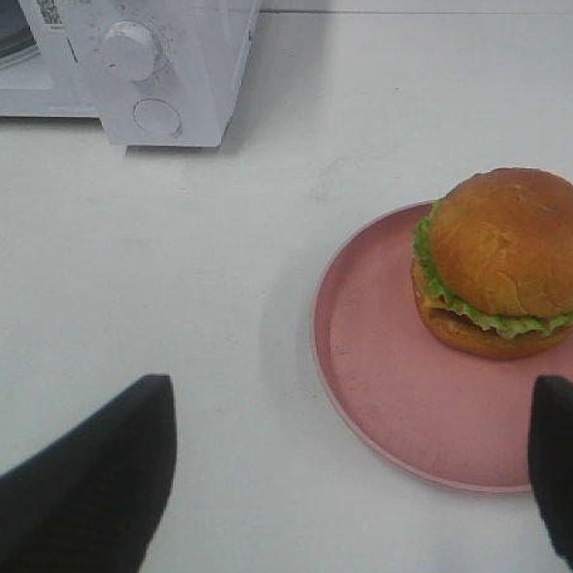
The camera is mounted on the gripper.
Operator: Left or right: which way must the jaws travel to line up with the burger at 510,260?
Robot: right
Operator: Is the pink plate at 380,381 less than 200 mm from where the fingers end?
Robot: no
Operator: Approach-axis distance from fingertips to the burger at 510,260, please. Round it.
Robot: 21 cm
